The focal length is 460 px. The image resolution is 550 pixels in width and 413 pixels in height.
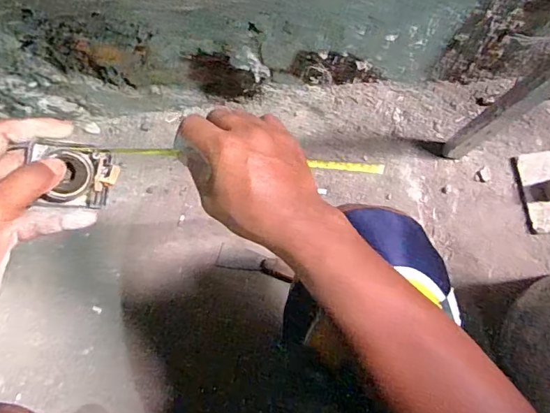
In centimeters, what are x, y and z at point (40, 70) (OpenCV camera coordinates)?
(-33.1, -19.6, 66.7)

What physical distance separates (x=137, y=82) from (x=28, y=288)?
0.38m

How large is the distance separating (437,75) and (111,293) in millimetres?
672

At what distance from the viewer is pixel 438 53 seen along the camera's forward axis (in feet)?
2.30

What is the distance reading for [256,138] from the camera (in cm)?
37.3

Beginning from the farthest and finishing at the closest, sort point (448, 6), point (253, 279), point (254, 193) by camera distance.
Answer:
point (253, 279) → point (448, 6) → point (254, 193)

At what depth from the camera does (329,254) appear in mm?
359

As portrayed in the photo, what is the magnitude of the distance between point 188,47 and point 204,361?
1.586 feet

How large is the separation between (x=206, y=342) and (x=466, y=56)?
63.3cm

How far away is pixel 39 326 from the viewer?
0.81 m

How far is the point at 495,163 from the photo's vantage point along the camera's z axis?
0.82m

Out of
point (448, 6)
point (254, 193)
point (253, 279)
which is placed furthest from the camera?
point (253, 279)

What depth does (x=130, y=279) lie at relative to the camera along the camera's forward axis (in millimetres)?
807

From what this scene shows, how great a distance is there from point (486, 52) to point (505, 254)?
0.35m

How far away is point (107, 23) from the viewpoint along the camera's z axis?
57.3 centimetres

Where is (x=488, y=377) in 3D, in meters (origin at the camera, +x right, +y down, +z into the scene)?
(0.158, 0.123, 0.342)

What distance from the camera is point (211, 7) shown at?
21.01 inches

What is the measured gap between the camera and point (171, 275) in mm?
802

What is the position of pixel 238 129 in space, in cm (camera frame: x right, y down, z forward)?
(-2.9, -6.5, 37.8)

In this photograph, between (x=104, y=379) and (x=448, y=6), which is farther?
(x=104, y=379)

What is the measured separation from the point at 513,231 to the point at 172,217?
601 millimetres

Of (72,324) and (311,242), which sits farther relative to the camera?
(72,324)

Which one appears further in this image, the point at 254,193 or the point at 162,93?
the point at 162,93
